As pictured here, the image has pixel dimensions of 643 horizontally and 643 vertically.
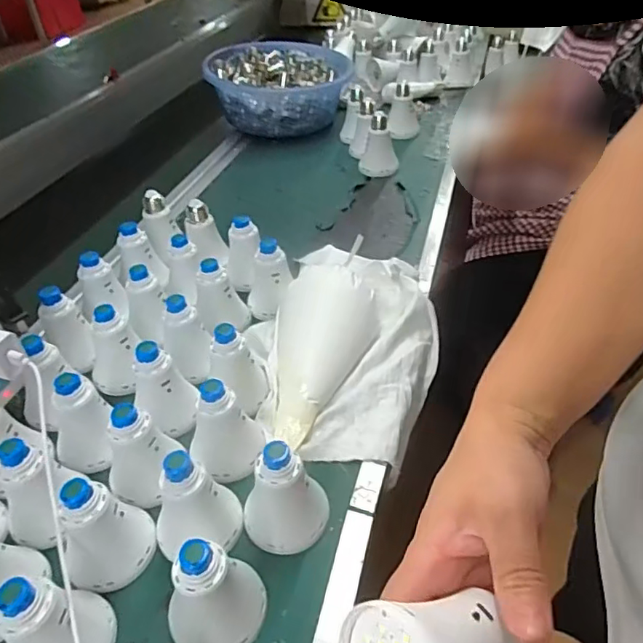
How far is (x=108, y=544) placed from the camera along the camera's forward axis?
0.373m

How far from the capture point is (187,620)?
351mm

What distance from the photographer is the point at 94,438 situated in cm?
45.8

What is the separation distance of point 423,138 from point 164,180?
0.453 m

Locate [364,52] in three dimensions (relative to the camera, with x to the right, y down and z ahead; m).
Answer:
(0.095, -0.593, 1.178)

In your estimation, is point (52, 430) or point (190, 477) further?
point (52, 430)

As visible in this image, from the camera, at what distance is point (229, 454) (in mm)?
445

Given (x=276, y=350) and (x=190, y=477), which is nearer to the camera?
(x=190, y=477)

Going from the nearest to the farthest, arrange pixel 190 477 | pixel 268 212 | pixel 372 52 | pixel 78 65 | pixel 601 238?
pixel 601 238
pixel 190 477
pixel 268 212
pixel 372 52
pixel 78 65

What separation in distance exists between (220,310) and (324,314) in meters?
0.114

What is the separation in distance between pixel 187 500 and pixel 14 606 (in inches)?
4.38

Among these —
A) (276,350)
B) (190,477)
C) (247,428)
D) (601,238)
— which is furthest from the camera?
(276,350)

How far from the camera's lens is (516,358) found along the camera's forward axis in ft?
0.980

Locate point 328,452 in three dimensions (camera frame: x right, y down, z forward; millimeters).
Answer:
(6, 112, 459)

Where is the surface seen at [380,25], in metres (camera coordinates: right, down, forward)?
(0.126, -0.638, 1.152)

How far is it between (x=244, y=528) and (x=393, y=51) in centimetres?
108.8

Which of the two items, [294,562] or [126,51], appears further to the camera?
[126,51]

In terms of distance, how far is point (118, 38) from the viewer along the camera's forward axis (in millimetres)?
1852

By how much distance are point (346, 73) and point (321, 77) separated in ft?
0.227

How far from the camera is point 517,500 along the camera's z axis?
24.1 centimetres

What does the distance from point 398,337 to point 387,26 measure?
883 millimetres

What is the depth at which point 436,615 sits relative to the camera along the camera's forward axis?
0.218 meters

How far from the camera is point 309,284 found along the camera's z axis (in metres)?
0.555
